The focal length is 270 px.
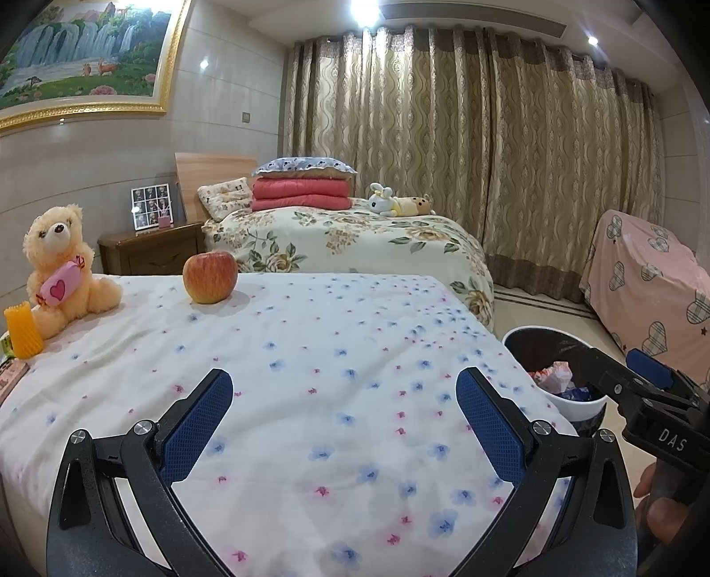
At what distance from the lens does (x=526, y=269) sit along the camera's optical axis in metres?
1.80

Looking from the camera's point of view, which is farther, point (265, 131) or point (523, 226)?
point (265, 131)

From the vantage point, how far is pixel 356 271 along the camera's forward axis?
108.0 centimetres

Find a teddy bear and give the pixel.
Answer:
(62, 262)

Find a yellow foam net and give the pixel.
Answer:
(22,330)

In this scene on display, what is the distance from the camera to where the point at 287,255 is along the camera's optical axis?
1.21m

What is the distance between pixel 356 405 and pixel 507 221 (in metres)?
2.08

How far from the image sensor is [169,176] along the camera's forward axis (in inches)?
54.00

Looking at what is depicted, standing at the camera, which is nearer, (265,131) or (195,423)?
(195,423)

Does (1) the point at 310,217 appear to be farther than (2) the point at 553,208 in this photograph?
No

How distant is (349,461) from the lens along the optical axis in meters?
0.16

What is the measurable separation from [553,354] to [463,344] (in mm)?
234

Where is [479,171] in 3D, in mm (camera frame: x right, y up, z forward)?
(1035, 907, 1736)

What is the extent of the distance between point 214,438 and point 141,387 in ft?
0.35

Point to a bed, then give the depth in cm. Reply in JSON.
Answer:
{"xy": [310, 377], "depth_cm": 25.1}

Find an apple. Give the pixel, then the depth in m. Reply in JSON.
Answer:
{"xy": [210, 275], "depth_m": 0.366}

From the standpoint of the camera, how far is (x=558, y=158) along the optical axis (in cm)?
139.3

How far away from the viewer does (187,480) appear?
0.428 feet

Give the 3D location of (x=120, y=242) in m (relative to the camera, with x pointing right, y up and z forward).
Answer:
(-0.993, 0.221, 0.913)

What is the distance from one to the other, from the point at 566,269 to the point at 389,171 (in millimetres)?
1659

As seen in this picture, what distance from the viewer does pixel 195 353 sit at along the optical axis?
10.63 inches
